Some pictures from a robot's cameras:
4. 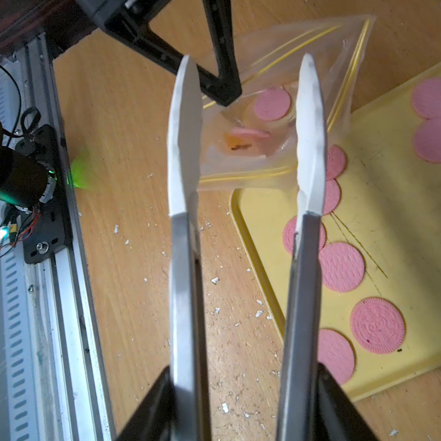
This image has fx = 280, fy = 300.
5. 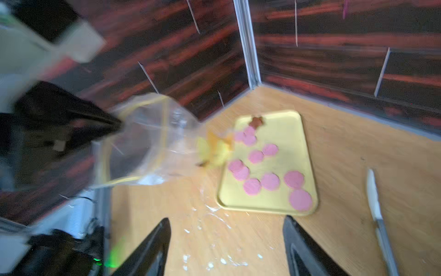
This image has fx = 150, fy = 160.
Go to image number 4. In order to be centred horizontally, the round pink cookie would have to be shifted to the left.
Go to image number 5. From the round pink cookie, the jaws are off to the left as seen in the photo.
